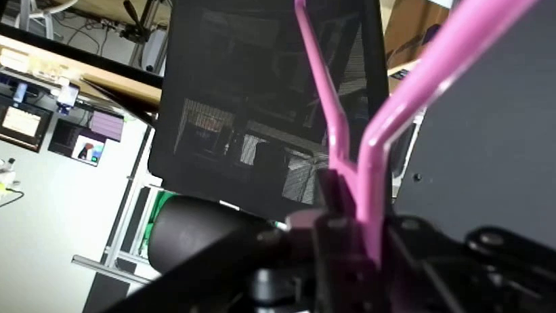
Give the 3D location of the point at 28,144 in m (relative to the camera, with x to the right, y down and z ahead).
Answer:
(-2.139, -0.102, 4.172)

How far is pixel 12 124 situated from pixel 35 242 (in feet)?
3.389

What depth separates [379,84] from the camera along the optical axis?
2.155ft

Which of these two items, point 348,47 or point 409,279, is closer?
point 409,279

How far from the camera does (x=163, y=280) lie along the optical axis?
0.338ft

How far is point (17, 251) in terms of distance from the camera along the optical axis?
164.83 inches

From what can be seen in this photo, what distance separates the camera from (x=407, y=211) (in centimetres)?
65.7

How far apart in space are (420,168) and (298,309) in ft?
1.748

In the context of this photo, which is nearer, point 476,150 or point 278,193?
point 476,150

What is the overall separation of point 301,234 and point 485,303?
0.050 m

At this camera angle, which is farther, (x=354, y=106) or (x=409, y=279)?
(x=354, y=106)

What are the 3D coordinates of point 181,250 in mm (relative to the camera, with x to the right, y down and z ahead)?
(-158, 154, 810)

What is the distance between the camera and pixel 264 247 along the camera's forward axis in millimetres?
116

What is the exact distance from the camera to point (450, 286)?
0.319 ft

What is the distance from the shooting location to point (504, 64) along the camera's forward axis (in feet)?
1.814

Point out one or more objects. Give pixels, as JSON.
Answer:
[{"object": "pink clothes hanger", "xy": [447, 51]}]

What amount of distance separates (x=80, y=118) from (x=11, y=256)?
1331 millimetres

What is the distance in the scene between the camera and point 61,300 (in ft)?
13.678
